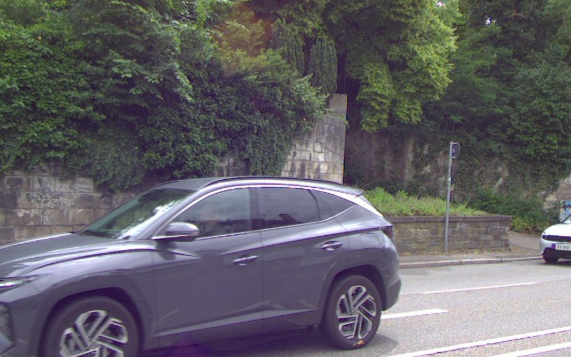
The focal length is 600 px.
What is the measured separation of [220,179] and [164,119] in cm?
204

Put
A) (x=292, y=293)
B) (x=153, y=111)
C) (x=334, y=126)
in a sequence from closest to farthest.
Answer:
(x=292, y=293)
(x=153, y=111)
(x=334, y=126)

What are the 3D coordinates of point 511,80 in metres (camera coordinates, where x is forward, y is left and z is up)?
(27.05, -9.76, 4.06)

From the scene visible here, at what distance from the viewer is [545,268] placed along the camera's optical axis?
46.5 feet

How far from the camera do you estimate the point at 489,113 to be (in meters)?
27.6

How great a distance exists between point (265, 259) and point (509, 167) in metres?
21.7

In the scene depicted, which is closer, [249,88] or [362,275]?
[362,275]

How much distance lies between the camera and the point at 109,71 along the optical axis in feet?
36.8

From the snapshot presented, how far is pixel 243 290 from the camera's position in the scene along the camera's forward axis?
5220 mm

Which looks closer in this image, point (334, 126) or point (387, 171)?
point (334, 126)

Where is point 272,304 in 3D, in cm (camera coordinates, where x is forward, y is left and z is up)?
(541, 12, -109)

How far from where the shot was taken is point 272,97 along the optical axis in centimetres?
1327

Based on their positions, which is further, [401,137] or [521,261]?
[401,137]

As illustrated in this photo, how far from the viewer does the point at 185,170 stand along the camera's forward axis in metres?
12.1

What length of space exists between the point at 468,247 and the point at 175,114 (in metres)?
10.1

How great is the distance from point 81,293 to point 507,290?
26.6 ft

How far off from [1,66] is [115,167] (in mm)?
2749

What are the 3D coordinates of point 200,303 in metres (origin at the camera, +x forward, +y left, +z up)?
(5.11, 0.74, -1.04)

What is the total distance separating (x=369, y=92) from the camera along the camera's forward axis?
63.9ft

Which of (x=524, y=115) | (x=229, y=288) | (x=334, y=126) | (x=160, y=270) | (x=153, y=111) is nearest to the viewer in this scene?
(x=160, y=270)

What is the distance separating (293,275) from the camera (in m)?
5.55

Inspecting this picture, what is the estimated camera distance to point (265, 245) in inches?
210

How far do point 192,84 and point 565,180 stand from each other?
18.2m
